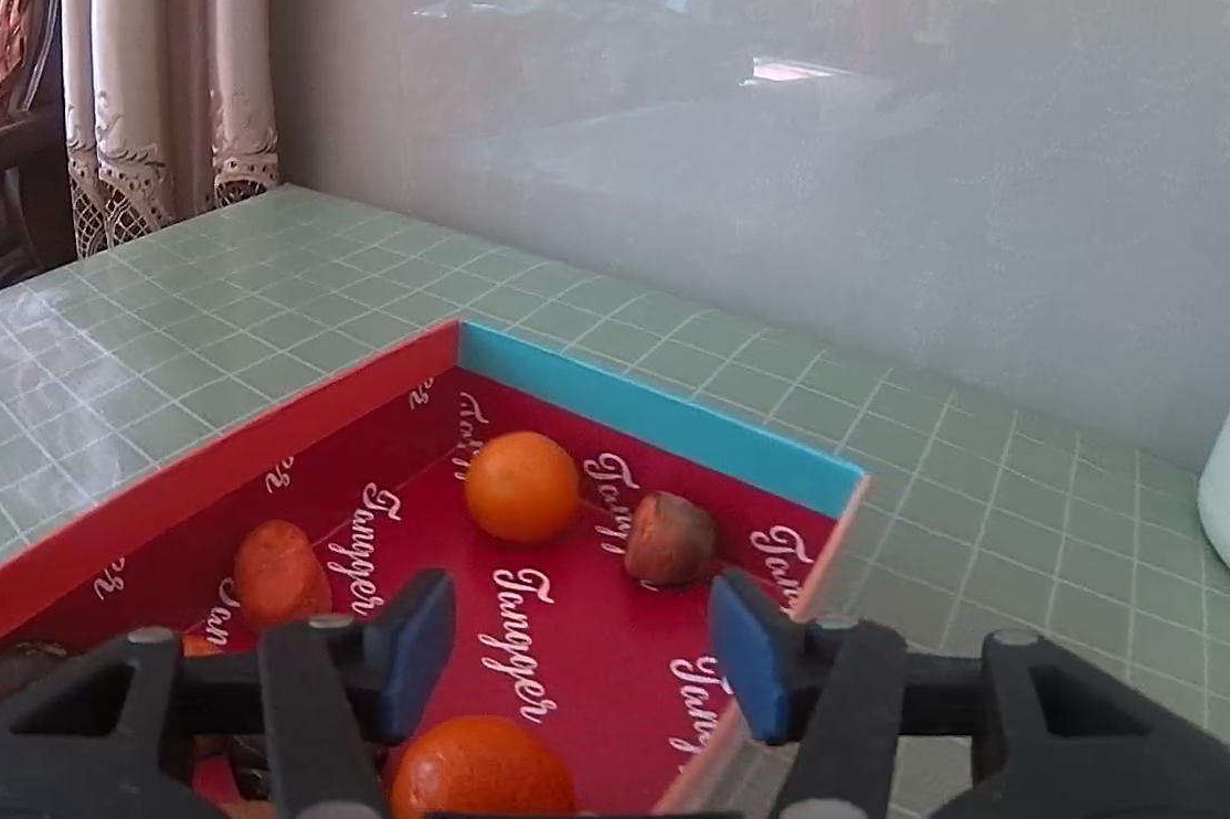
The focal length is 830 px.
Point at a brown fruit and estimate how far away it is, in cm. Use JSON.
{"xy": [671, 539], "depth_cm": 26.3}
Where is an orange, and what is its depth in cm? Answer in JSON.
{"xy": [483, 780], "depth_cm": 16.6}
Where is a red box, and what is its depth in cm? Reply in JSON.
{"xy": [183, 514], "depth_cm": 22.7}
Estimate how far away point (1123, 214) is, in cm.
35.7
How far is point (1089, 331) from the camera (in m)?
0.39
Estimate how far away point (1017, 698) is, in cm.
7.2
